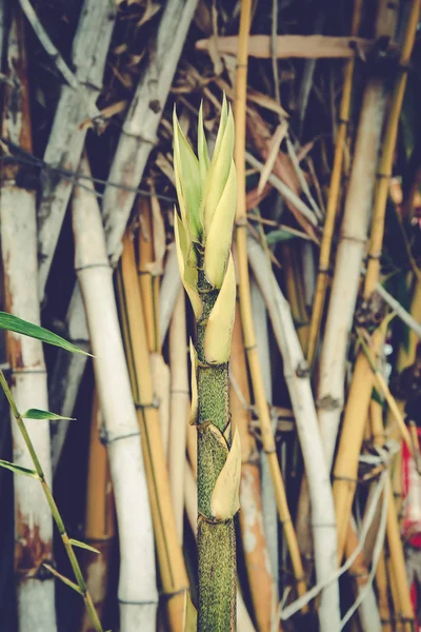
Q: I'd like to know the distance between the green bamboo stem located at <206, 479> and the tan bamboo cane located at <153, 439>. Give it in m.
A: Around 0.57 m
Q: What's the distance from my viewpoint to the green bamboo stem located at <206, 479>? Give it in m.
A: Around 1.04 m
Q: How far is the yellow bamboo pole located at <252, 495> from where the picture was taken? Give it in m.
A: Around 1.68 m
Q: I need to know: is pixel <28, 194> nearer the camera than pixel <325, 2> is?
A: Yes
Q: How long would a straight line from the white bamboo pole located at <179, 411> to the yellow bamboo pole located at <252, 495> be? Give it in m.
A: Around 0.20 m
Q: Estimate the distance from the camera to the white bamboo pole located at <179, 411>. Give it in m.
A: Around 1.69 m
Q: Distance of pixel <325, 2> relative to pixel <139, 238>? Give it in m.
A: Around 0.61 m
